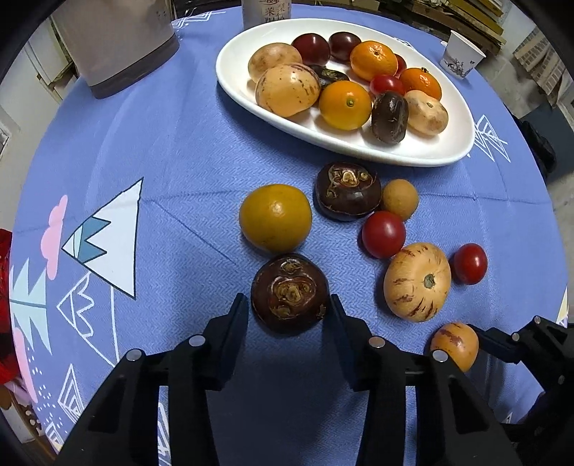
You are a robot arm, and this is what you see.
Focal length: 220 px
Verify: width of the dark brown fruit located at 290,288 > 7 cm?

no

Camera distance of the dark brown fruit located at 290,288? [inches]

4.1 in

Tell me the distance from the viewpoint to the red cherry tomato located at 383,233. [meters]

0.115 m

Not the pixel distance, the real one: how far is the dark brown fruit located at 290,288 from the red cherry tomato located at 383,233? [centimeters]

6.0 cm

